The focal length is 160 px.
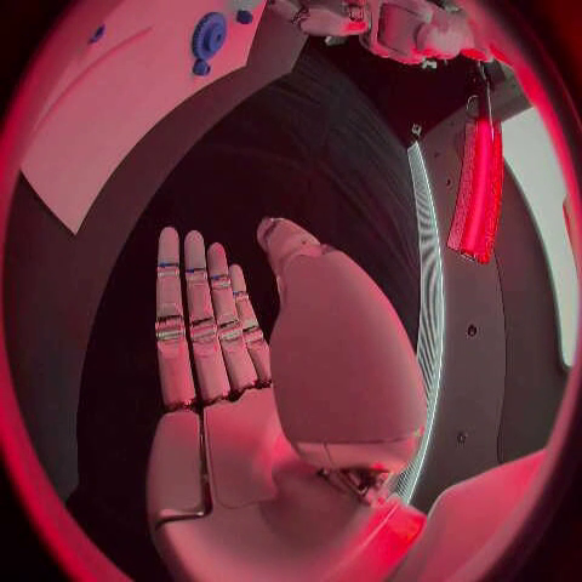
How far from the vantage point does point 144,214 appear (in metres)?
0.22

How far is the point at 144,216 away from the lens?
21.8 cm

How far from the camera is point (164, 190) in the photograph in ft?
0.79
